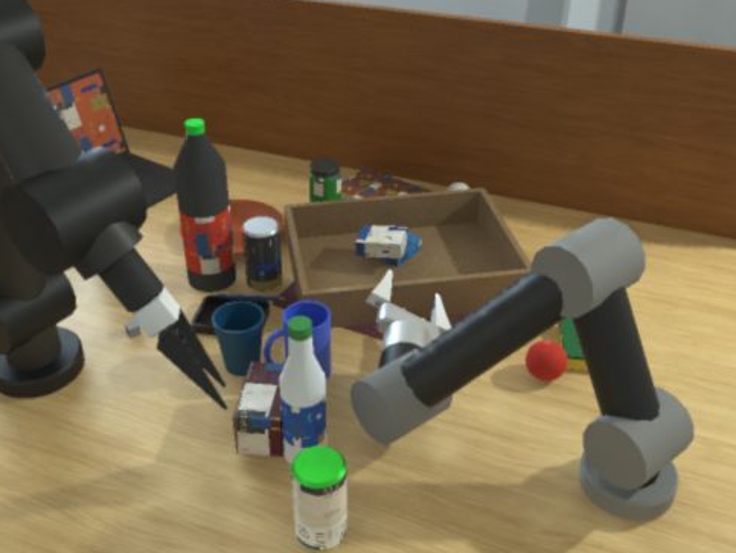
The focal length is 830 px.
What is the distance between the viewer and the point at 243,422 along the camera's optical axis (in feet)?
3.75

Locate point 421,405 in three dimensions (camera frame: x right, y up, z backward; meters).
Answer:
(0.070, -0.171, -1.105)

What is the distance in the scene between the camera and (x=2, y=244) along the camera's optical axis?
1122 mm

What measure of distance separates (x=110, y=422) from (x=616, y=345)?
2.369ft

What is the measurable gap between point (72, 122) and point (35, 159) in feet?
3.12

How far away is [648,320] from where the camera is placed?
143.8 centimetres

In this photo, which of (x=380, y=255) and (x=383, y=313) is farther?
(x=380, y=255)

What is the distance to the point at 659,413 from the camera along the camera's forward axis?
3.473 ft

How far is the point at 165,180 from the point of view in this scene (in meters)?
1.81

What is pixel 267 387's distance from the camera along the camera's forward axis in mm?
1187

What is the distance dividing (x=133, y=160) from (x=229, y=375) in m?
0.78

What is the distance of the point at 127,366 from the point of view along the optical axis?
132.7cm

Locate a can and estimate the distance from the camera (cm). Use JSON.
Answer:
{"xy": [262, 253], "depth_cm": 144.5}

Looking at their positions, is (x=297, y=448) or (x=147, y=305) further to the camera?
(x=297, y=448)

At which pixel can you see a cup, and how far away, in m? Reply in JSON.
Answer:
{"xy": [240, 343], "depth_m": 1.261}

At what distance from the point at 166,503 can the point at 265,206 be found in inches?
29.73

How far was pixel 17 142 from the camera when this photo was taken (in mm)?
916

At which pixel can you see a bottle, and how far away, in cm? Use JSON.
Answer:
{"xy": [302, 392], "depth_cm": 107.6}

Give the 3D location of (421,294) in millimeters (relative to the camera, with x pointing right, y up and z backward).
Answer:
(89, -31, -1406)

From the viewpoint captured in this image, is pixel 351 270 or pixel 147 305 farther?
pixel 351 270
